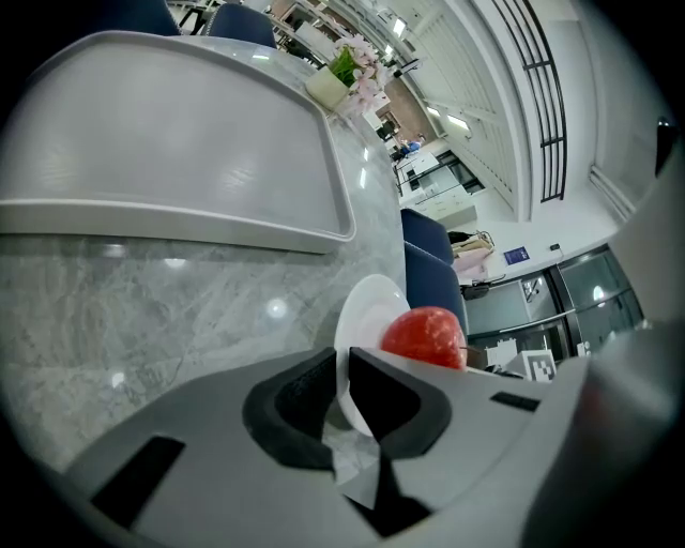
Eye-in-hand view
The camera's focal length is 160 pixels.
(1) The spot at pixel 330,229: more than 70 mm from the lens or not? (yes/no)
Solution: Yes
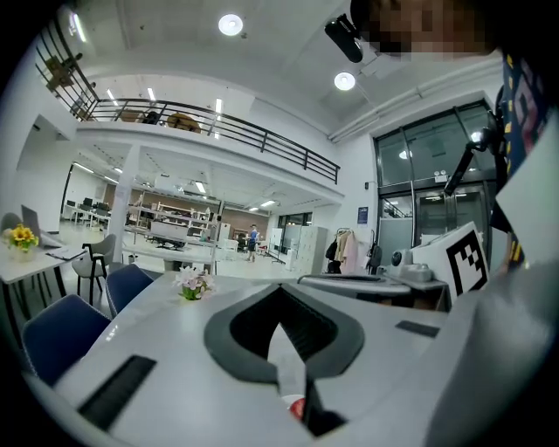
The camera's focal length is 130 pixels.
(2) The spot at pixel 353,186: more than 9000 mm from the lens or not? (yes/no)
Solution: No
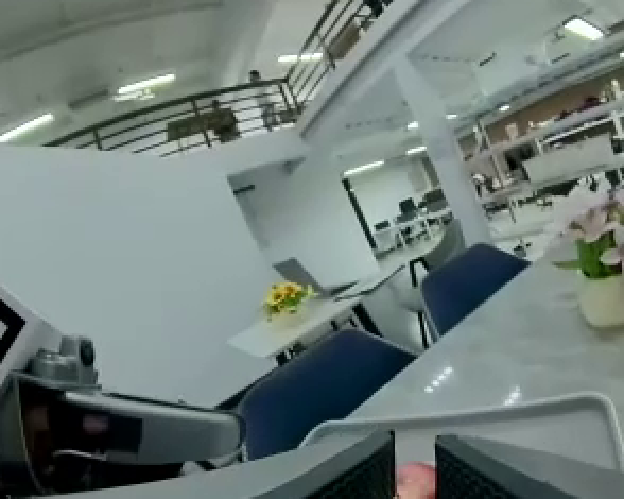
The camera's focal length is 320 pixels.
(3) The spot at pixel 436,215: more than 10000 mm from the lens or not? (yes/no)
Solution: No
